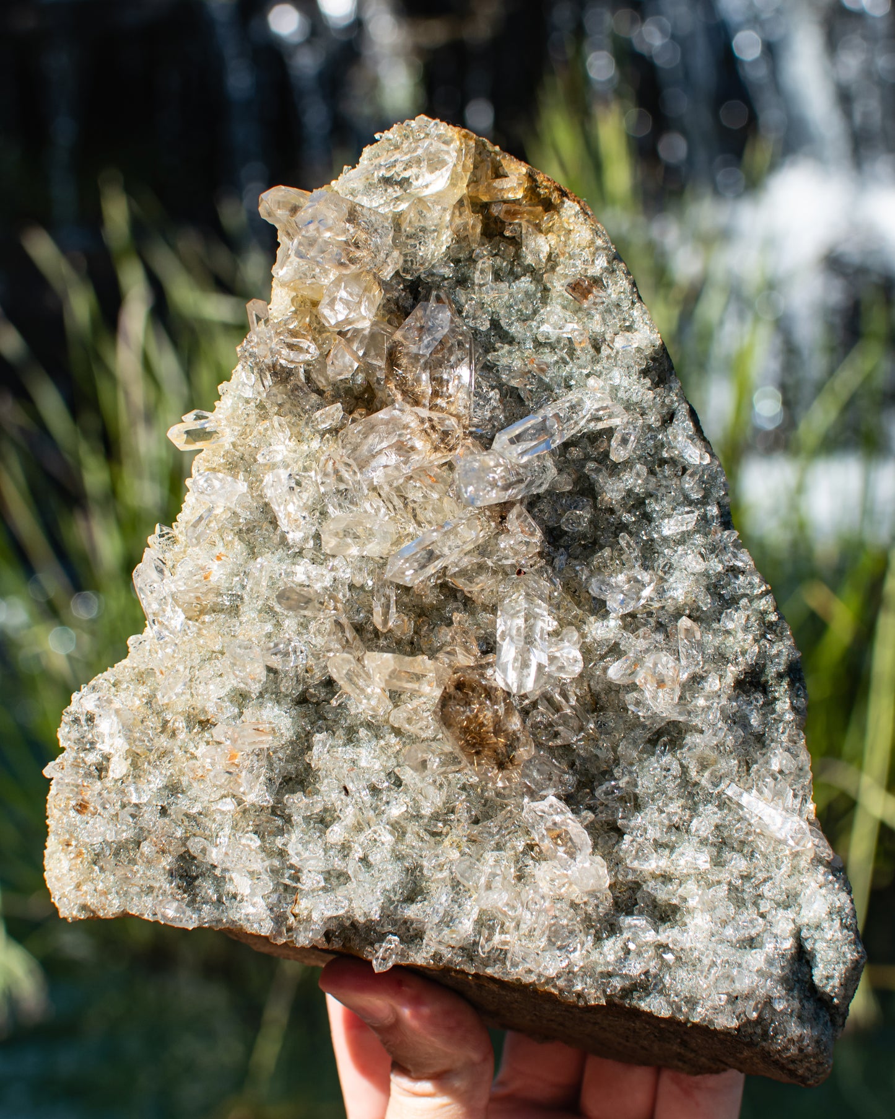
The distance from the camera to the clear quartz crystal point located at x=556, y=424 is 26.5 centimetres.
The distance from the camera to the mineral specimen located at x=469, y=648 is 27.3 centimetres.
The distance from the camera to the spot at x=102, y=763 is 28.3 centimetres.
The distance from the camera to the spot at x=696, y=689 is 26.9 centimetres.
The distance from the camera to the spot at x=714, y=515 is 27.3 centimetres.
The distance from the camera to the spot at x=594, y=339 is 27.4 centimetres.
